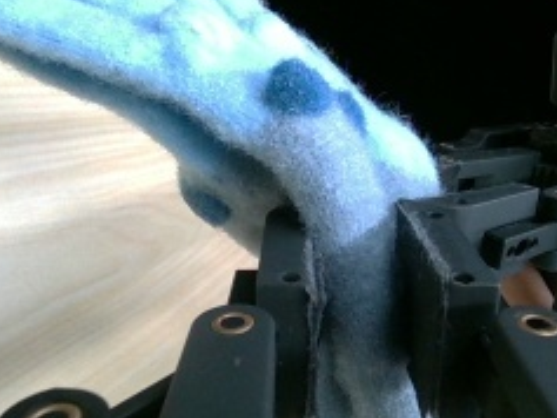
Is the point at (269, 146) nearer the camera than the point at (118, 205), or is it the reverse? The point at (269, 146), it seems.
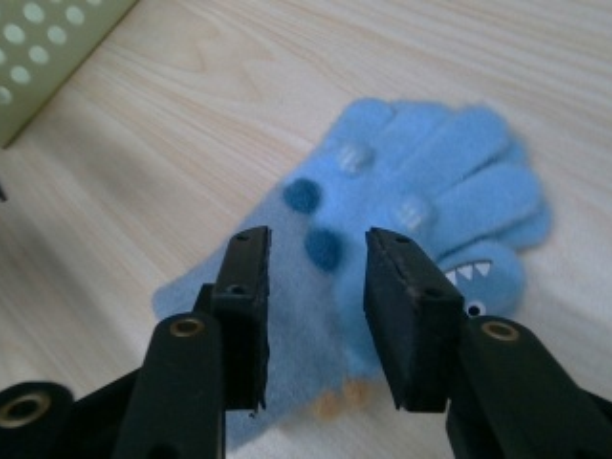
Is the fuzzy blue knitted cloth glove located at (408, 203) nearer the camera than the point at (465, 60), or is it the reverse? The fuzzy blue knitted cloth glove located at (408, 203), it seems.
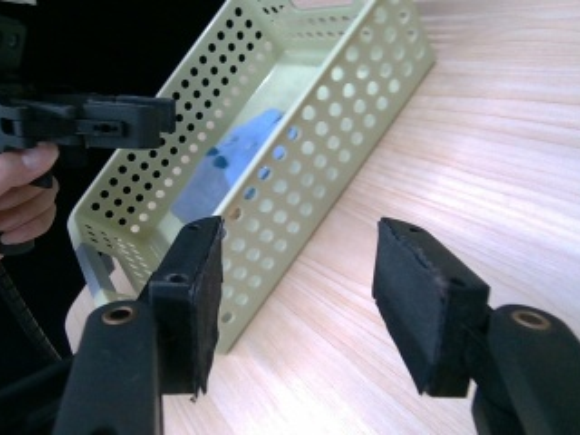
Is the point at (116, 115) nearer the camera than the glove located at (229, 164), or is it the reverse? The point at (116, 115), it seems.
